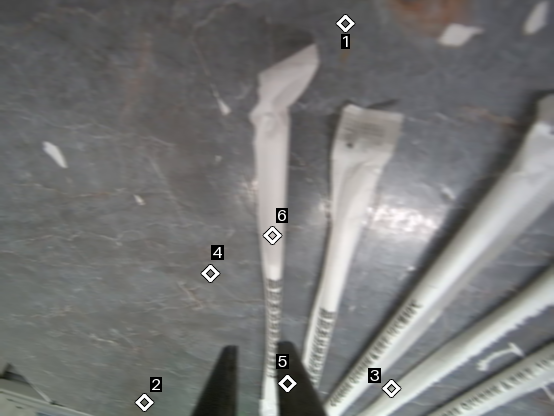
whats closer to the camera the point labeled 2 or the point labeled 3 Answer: the point labeled 3
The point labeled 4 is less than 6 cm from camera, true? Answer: nope
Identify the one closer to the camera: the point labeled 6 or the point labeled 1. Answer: the point labeled 1
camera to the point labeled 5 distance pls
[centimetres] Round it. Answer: roughly 8 cm
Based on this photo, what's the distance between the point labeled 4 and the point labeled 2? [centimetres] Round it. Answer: roughly 23 cm
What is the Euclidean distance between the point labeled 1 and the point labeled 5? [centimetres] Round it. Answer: roughly 9 cm
